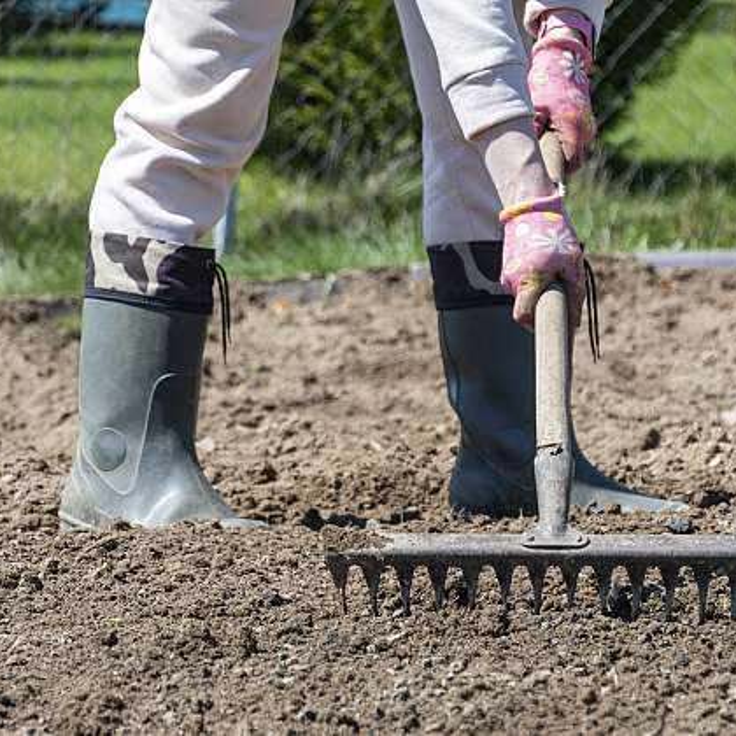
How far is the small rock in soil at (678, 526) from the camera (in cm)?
518.7
